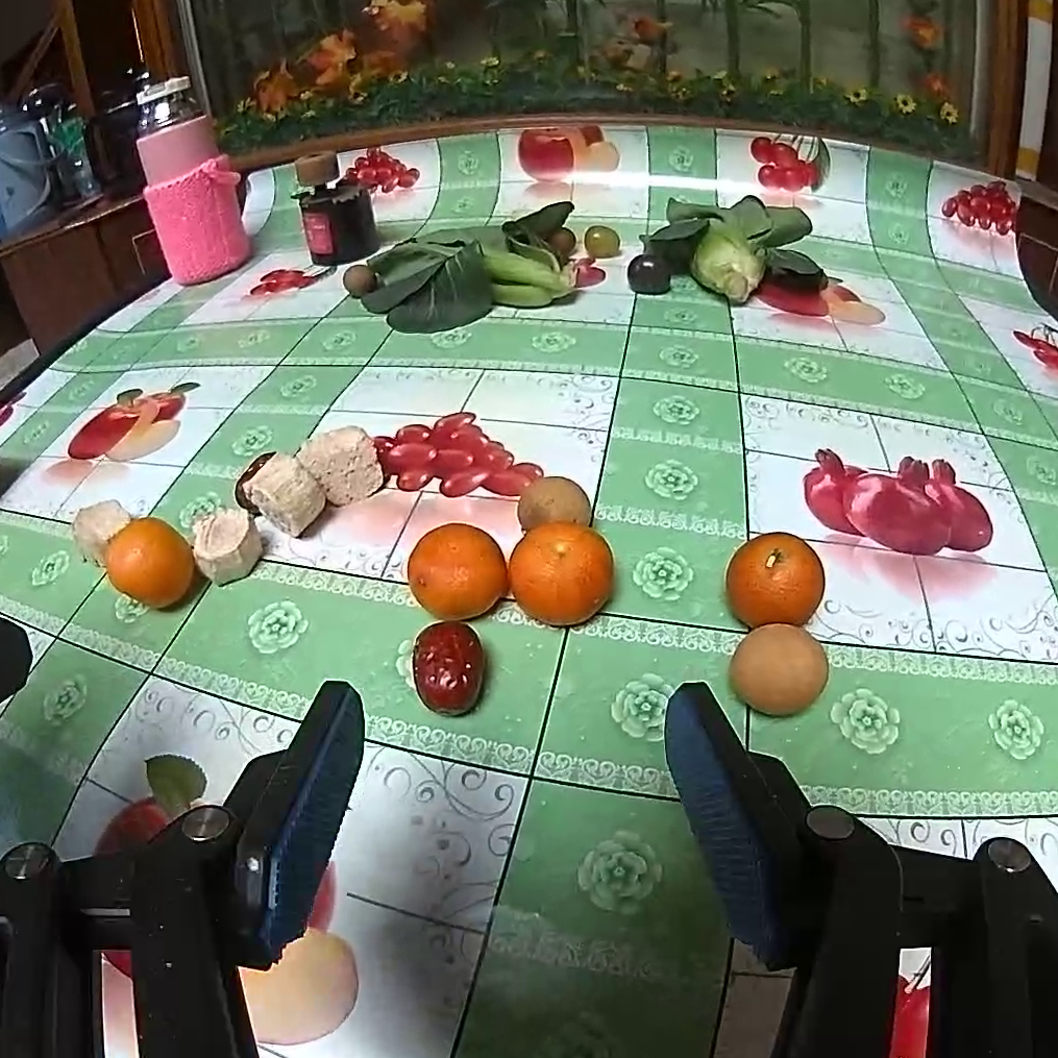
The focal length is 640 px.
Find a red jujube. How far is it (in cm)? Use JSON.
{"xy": [448, 667], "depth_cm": 17.6}
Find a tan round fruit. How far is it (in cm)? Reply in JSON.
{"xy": [777, 667], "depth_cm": 16.2}
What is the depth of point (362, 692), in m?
0.191
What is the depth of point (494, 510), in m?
0.245
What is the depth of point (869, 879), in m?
0.061
